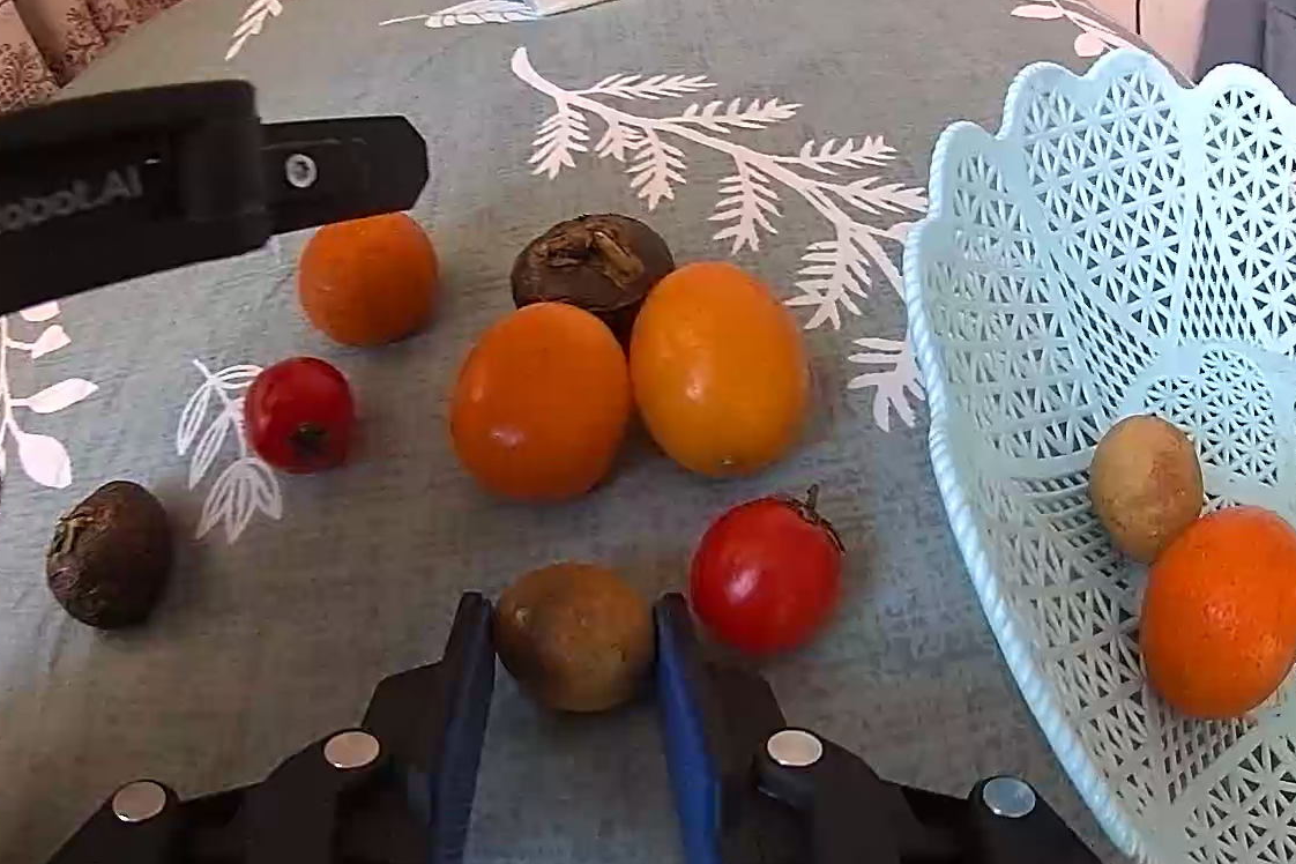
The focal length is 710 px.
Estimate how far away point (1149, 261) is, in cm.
13.5
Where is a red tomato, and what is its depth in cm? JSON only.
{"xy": [766, 573], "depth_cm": 11.4}
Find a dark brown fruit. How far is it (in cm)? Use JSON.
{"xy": [590, 266], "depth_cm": 16.4}
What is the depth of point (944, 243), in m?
0.109
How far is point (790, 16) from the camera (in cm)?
26.8
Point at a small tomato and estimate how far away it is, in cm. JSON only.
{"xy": [300, 415], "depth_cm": 15.6}
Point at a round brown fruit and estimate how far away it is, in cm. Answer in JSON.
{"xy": [574, 634], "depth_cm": 11.1}
